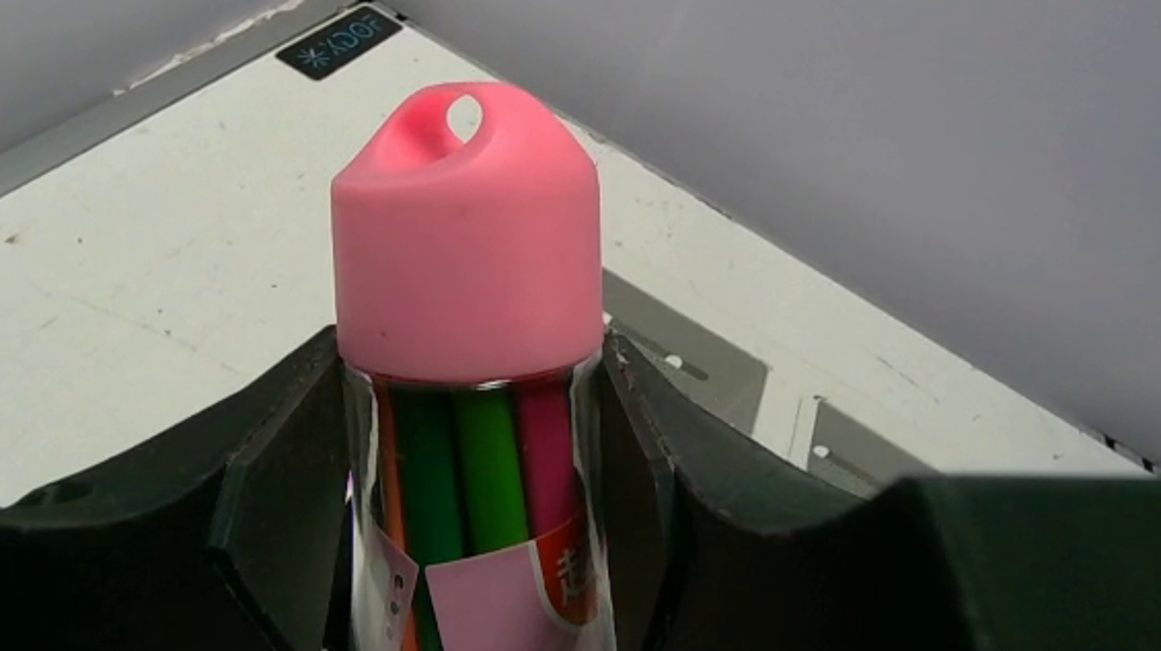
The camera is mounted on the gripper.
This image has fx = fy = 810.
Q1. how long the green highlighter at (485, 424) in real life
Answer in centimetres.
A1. approx. 2.3 cm

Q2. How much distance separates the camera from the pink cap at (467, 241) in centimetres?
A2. approx. 11.4 cm

